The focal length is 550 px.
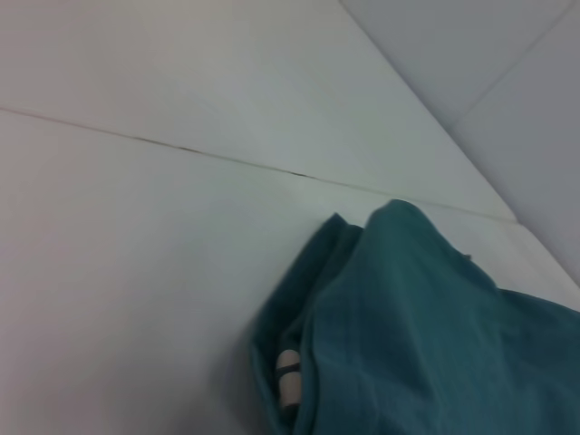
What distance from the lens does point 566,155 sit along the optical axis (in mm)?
773

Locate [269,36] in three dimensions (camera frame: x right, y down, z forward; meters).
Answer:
(-0.017, -0.217, 0.650)

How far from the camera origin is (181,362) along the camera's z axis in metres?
0.24

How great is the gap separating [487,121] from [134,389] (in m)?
0.77

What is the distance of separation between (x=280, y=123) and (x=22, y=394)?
13.67 inches

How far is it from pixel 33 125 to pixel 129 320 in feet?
0.40

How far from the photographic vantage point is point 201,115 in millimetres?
411

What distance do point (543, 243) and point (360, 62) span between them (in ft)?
1.22

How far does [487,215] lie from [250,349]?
0.52m

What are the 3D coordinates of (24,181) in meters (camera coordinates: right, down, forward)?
(-0.120, -0.018, 0.258)

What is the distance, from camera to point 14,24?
1.115 ft

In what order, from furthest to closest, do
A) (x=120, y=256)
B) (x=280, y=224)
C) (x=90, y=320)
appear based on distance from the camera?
(x=280, y=224) → (x=120, y=256) → (x=90, y=320)

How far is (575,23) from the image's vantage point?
781 millimetres

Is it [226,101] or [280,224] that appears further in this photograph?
[226,101]

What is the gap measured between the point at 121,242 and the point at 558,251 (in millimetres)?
676

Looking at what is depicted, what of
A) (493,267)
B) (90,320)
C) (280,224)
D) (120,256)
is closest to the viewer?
(90,320)

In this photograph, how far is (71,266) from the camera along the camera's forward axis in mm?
241

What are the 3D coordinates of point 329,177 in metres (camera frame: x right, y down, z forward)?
(0.040, -0.039, 0.480)

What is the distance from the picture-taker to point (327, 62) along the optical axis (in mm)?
733

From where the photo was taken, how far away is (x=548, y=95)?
79.7cm

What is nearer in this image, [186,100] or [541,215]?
[186,100]

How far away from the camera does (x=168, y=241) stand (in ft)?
0.95

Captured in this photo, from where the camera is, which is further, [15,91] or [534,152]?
[534,152]
